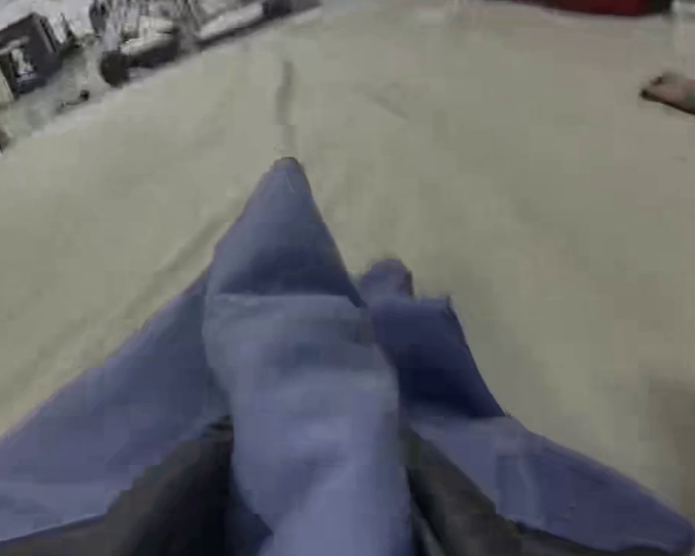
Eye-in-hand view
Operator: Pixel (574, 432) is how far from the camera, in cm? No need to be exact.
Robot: 14 cm
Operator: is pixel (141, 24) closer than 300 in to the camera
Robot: yep
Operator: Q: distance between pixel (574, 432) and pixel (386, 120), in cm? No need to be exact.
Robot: 28 cm
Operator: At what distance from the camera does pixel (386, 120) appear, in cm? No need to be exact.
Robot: 34 cm
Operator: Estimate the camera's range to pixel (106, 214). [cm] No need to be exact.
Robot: 33 cm
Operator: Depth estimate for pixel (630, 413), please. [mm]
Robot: 138 mm
